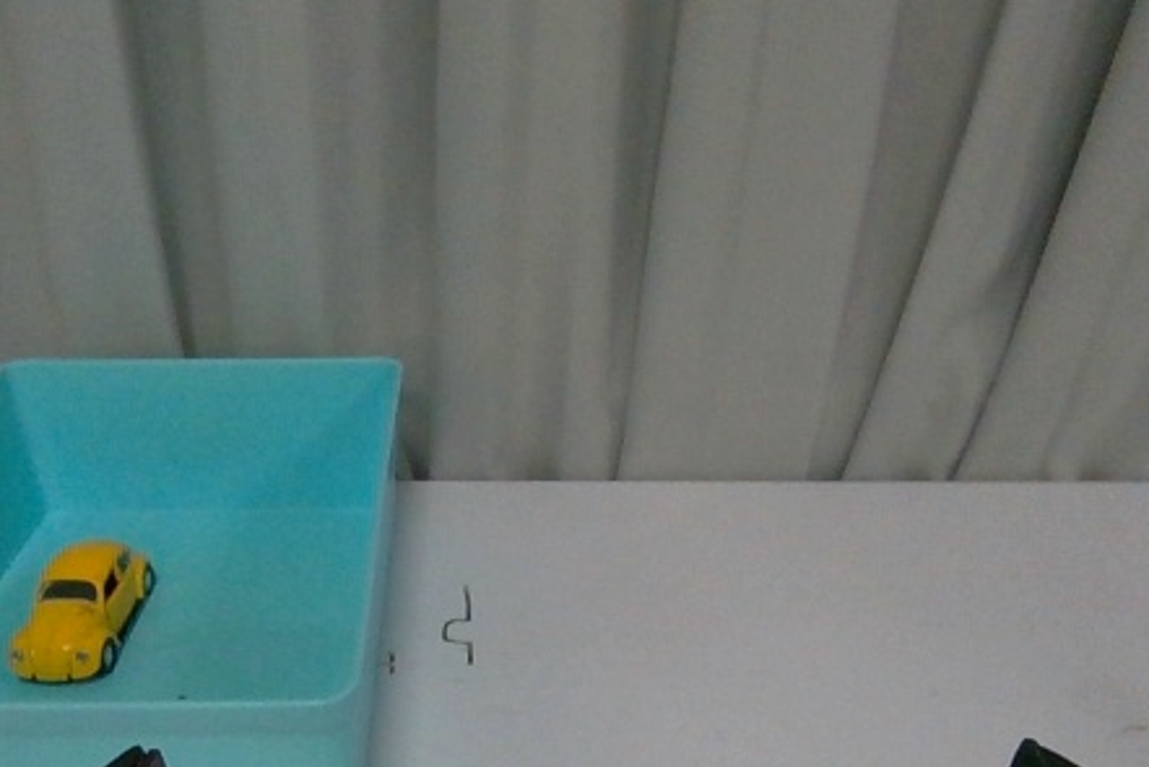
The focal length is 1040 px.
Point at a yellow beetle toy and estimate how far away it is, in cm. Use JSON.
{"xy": [79, 614], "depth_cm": 49.8}
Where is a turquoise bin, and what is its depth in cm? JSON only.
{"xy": [323, 757], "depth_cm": 35.5}
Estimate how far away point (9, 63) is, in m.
0.53
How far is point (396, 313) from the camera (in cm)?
60.2
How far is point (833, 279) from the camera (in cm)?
58.8
